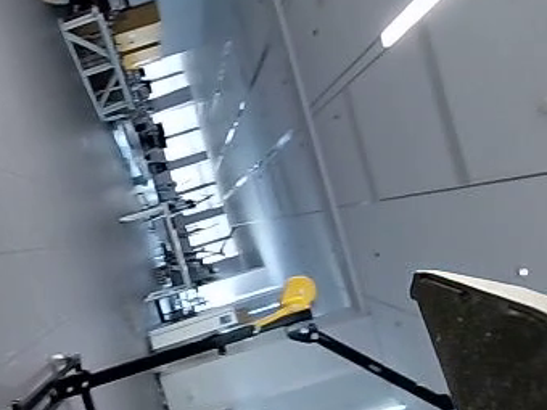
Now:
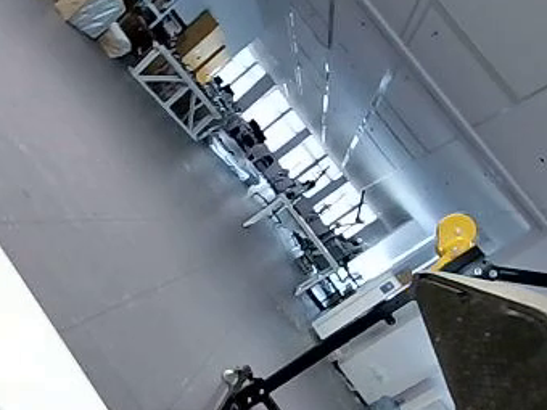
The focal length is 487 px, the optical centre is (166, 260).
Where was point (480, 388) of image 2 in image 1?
on the gripper
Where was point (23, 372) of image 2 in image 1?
out of view
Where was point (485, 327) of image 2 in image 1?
on the gripper
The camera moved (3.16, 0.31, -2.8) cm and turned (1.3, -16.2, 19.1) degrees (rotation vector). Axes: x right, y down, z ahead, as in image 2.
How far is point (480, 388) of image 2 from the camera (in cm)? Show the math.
Match in image 1: it moves with the camera, so can't triangulate
Estimated depth ~ 8.0 cm
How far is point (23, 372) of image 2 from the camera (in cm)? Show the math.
Match in image 1: out of view, so can't triangulate
Estimated depth ~ 36.0 cm
